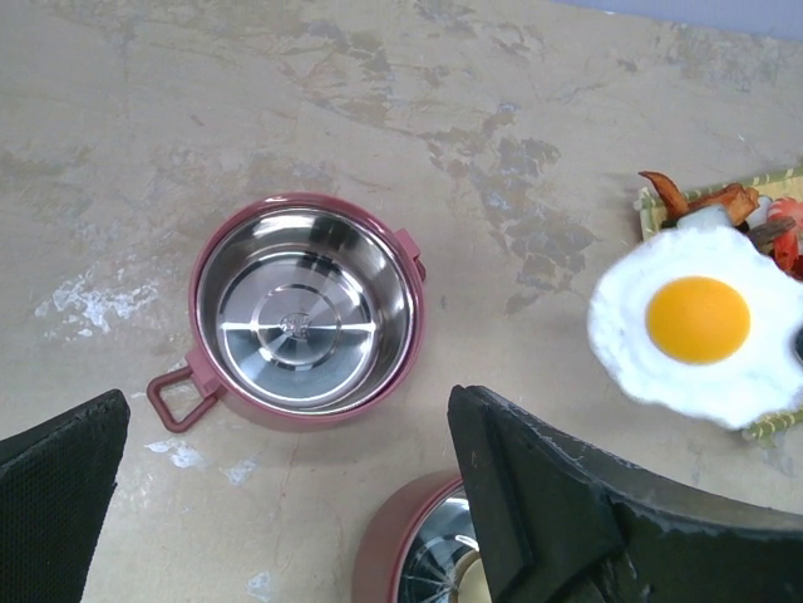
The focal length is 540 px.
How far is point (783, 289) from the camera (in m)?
0.229
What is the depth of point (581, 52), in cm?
53.3
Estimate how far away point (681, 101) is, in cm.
53.9
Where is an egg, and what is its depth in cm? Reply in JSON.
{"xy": [700, 313], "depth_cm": 23.7}
